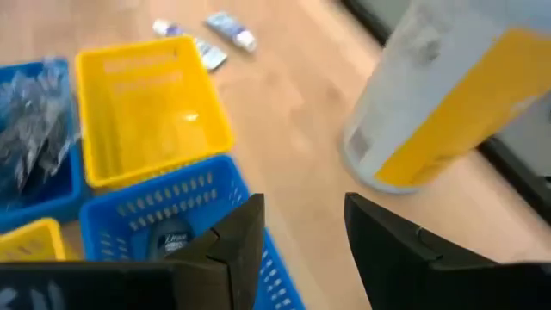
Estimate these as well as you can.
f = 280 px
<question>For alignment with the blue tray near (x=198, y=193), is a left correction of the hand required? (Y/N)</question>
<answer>Y</answer>
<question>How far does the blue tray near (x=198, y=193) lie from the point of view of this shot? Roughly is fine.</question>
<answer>24 cm</answer>
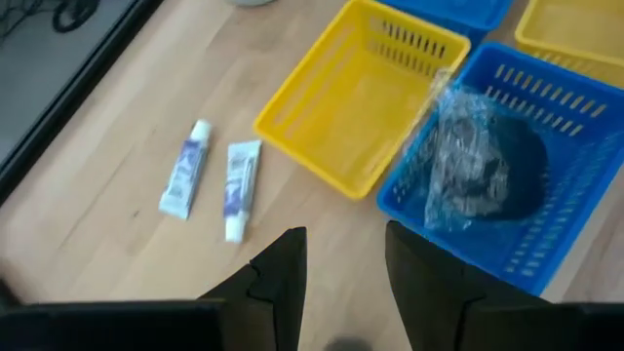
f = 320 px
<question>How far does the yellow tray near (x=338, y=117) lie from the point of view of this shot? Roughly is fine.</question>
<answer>31 cm</answer>
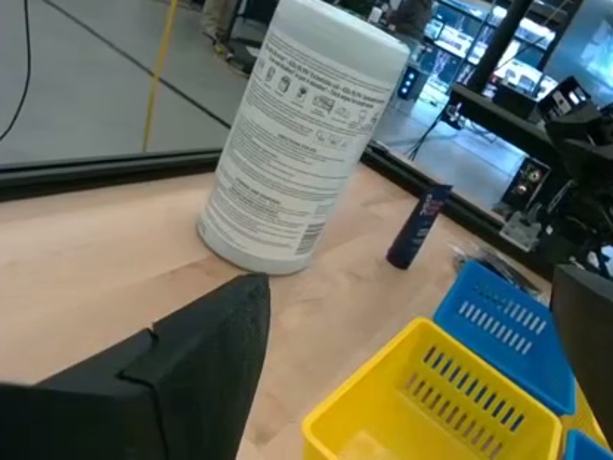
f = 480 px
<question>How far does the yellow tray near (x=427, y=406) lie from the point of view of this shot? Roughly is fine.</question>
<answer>33 cm</answer>
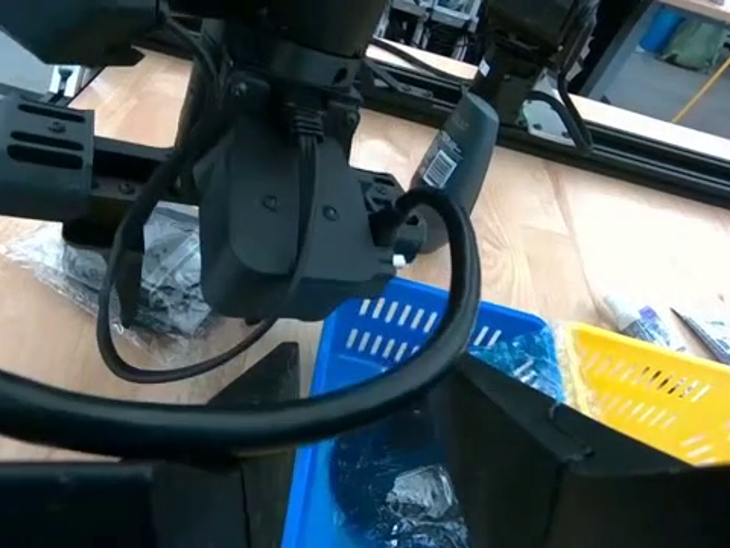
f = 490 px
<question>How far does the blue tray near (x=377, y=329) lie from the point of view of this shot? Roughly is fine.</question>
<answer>26 cm</answer>
